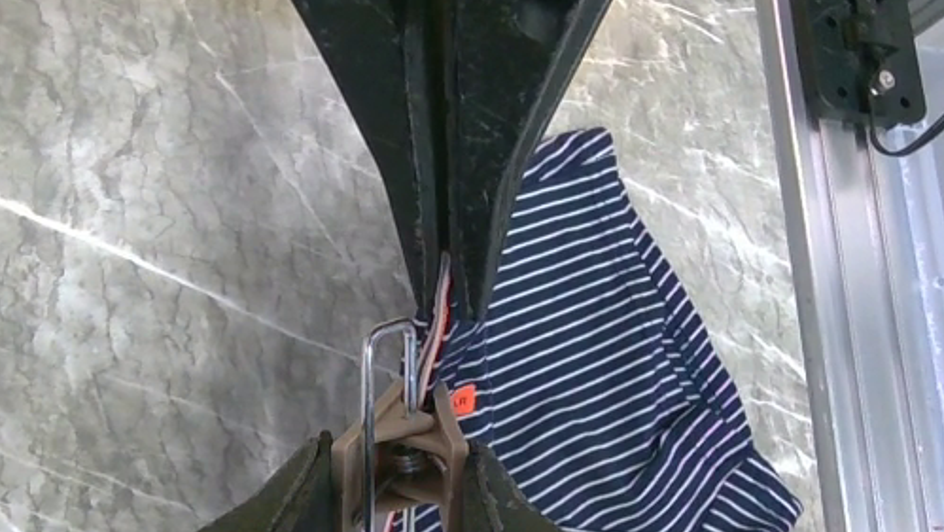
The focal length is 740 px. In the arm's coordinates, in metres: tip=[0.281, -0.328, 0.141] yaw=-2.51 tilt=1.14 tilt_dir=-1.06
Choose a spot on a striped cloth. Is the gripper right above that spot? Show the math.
Striped cloth: at (610, 409)
Spot straight below the gripper: (399, 462)
Gap right in the image ≈ 0.110 m
Gap up in the image ≈ 0.040 m
Image right, in the arm's axes = (cos(yaw), sin(yaw)) = (cos(-2.51), sin(-2.51)) = (-0.807, -0.590)
Image up, in the arm's axes = (-sin(yaw), cos(yaw)) = (0.590, -0.807)
Move = gap right × image right + gap up × image up = 0.110 × (-0.807, -0.590) + 0.040 × (0.590, -0.807) = (-0.065, -0.097) m
New position = tip + move = (0.281, -0.328) + (-0.065, -0.097) = (0.216, -0.425) m
Length of the move = √((-0.065)² + (-0.097)²) = 0.117 m
Lined up (within 0.02 m)? 0.117 ≥ 0.02, so no
